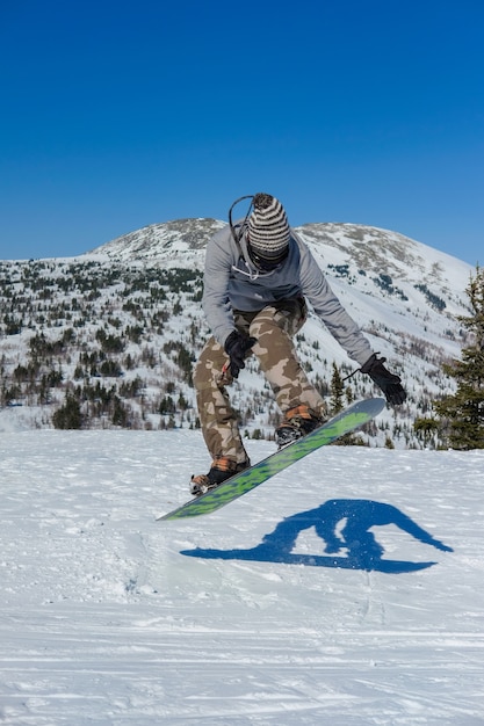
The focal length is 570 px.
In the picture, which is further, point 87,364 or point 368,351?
point 87,364

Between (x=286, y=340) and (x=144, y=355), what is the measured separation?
39.0 meters

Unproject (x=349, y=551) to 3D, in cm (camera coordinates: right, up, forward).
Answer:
(109, -190, 578)

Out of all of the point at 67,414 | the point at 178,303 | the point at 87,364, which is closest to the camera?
the point at 67,414

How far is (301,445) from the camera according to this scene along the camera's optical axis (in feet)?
15.8

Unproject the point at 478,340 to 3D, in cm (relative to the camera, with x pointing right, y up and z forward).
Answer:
(966, 92, 2345)

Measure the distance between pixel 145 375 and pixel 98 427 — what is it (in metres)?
8.57

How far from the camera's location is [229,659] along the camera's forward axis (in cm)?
289

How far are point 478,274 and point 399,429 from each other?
2232 centimetres

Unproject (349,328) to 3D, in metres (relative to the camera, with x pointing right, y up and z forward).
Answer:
(0.98, 0.31, 5.21)

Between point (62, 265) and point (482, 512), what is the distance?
7554 centimetres

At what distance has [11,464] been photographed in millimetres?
10133

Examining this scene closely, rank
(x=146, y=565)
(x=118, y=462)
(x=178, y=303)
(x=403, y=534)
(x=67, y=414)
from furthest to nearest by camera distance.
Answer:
1. (x=178, y=303)
2. (x=67, y=414)
3. (x=118, y=462)
4. (x=403, y=534)
5. (x=146, y=565)

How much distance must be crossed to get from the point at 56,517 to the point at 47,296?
171 ft

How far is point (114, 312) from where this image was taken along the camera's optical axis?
51.5m

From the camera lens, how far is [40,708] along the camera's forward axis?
2057 mm

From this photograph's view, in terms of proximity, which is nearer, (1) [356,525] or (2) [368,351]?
(2) [368,351]

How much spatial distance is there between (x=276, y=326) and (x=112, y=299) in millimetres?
52992

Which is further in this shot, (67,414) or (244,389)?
(244,389)

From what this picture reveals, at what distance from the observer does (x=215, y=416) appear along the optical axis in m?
5.25

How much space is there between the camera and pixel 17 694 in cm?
219

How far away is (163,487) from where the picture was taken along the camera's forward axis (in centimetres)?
860

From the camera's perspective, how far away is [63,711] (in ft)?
6.69
